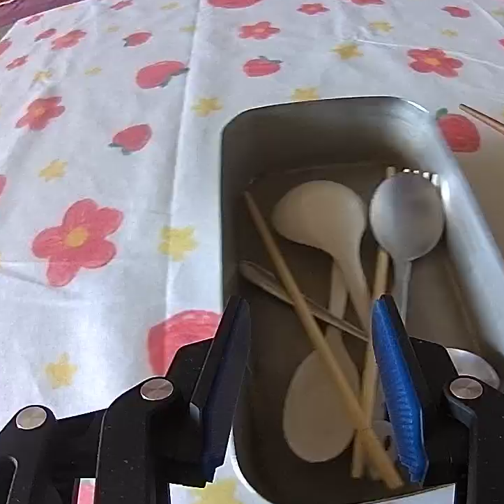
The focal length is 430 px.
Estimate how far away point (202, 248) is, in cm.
24.8
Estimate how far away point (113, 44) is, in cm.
43.7
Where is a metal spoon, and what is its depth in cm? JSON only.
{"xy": [407, 215], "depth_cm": 22.9}
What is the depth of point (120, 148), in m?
0.31
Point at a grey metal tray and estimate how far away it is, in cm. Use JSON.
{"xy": [472, 249], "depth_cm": 20.2}
